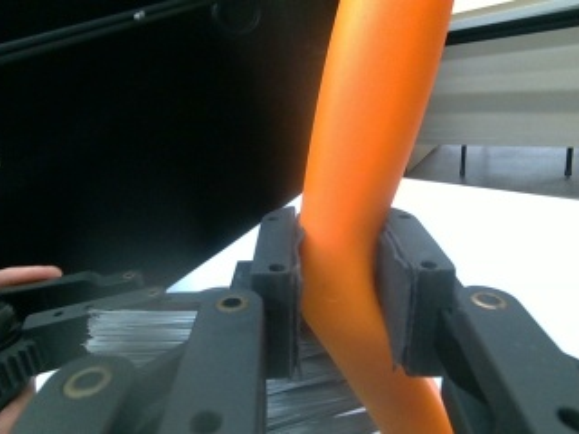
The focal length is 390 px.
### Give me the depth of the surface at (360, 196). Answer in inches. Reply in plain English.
In camera coordinates, the surface at (360, 196) has a depth of 3.2 inches.

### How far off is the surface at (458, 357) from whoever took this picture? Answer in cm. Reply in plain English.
Relative to the camera, the surface at (458, 357) sits at a depth of 6.6 centimetres.

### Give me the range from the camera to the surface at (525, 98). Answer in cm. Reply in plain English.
The depth of the surface at (525, 98) is 125.9 centimetres.

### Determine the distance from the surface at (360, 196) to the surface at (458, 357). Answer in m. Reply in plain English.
The real-world distance between the surface at (360, 196) and the surface at (458, 357) is approximately 0.035 metres.

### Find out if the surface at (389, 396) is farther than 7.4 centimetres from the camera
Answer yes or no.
Yes

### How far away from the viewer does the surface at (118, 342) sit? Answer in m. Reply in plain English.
In camera coordinates, the surface at (118, 342) has a depth of 0.123 metres.

